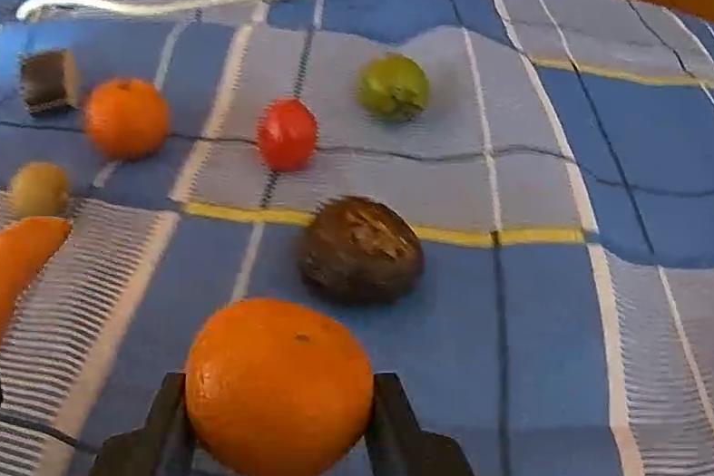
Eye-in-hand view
A grasp on the green round fruit at (389, 82) requires a jaw opening of about 33 mm.
A grasp on the dark rough-skinned round fruit at (359, 254) requires a jaw opening of about 41 mm.
The real-world distance between the green round fruit at (389, 82) and the dark rough-skinned round fruit at (359, 254) is approximately 104 mm.
The depth of the cloth at (687, 299) is 177 mm.
